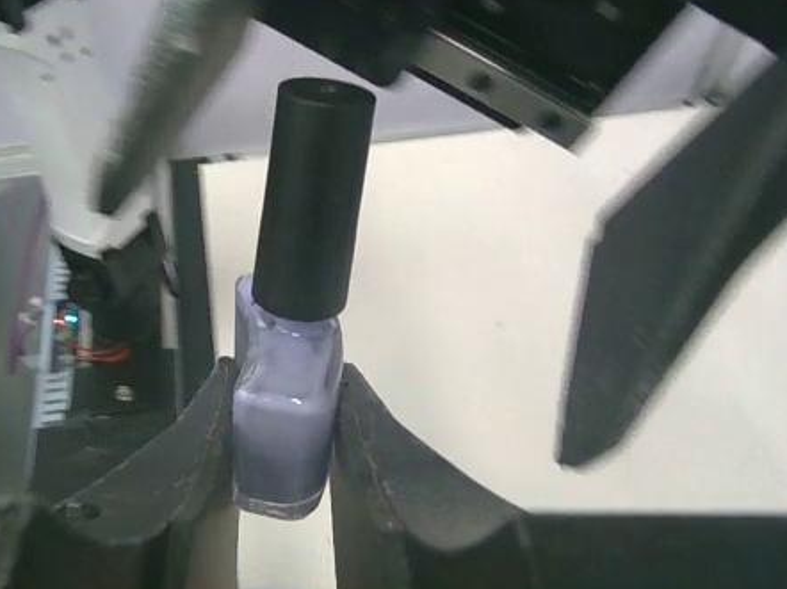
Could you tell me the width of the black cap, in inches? about 0.6 inches
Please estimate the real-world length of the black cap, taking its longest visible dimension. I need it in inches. about 1.4 inches
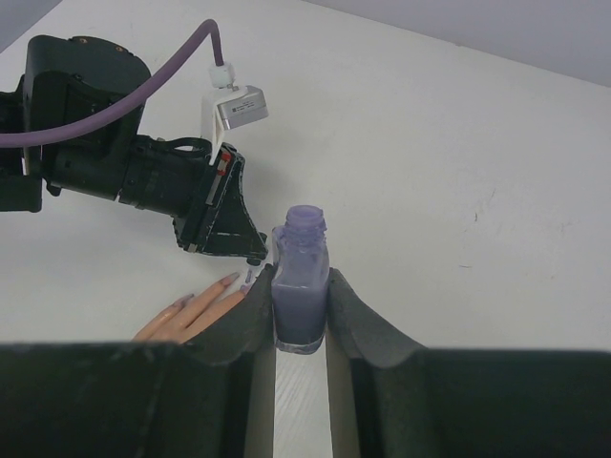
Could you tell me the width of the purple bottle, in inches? about 0.7 inches
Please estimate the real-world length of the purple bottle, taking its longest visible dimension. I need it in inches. about 2.0 inches
